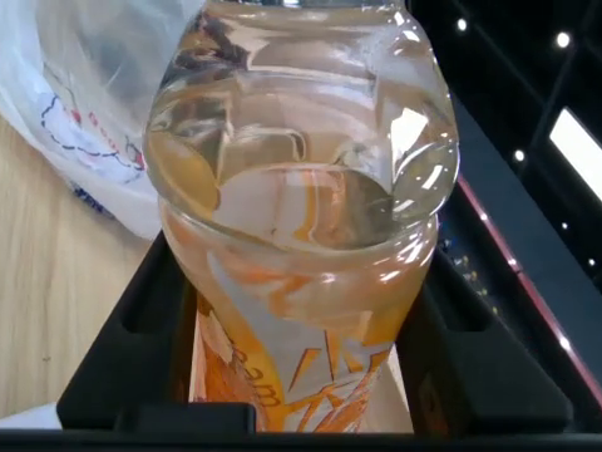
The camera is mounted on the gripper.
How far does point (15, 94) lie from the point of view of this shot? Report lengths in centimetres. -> 26.6 centimetres
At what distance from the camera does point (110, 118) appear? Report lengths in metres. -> 0.418 metres
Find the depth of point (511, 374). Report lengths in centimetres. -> 7.5 centimetres
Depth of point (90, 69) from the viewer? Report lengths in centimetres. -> 41.1 centimetres
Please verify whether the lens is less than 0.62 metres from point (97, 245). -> yes
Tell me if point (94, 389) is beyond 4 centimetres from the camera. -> yes
